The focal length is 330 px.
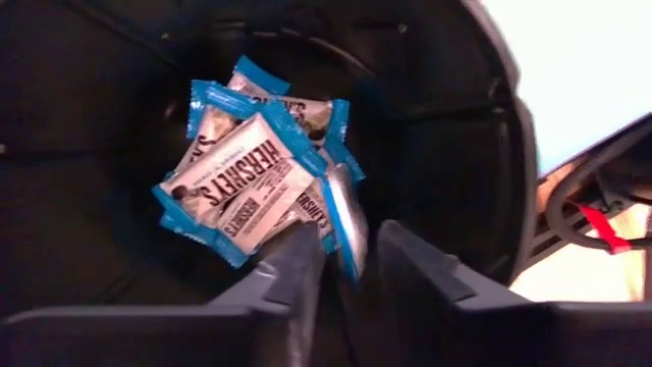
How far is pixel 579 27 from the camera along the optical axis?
0.217 m

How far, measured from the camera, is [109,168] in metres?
0.162

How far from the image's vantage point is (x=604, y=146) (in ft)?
0.717

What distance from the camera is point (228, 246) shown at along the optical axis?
212mm

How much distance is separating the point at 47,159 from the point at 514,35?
10.43 inches

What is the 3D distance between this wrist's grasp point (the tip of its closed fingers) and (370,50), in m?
0.090

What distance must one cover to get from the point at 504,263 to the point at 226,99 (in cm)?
16.6

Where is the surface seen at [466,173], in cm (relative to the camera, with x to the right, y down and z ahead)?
(5.3, -0.3, 12.3)

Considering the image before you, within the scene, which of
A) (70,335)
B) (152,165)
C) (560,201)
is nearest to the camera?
(70,335)

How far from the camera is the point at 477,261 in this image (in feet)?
0.382

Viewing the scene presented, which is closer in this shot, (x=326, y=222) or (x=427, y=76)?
(x=427, y=76)

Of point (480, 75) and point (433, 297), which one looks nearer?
point (433, 297)

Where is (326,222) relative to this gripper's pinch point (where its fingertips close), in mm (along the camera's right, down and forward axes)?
(-9, 7, 108)

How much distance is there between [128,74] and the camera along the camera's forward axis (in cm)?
15.6

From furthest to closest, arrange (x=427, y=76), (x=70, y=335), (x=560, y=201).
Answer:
(x=560, y=201) → (x=427, y=76) → (x=70, y=335)

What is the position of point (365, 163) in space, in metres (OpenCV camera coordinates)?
(0.027, -0.013, 0.223)

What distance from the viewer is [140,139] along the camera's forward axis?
188 mm

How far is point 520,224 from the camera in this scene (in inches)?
3.98

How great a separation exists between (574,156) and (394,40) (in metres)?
0.186

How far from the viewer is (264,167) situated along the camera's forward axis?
20.0 centimetres

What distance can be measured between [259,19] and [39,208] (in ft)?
0.410

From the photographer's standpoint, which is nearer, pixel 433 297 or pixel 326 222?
pixel 433 297

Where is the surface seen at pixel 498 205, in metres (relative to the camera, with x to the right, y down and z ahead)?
(0.057, 0.007, 0.108)

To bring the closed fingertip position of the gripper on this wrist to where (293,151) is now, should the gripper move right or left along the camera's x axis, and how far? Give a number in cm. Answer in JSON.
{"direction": "left", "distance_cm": 2.9}

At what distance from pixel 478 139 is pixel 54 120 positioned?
159 millimetres

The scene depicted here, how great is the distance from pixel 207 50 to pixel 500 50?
153 millimetres

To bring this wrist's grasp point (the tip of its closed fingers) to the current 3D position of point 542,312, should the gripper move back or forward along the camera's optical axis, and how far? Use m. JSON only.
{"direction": "back", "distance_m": 0.069}
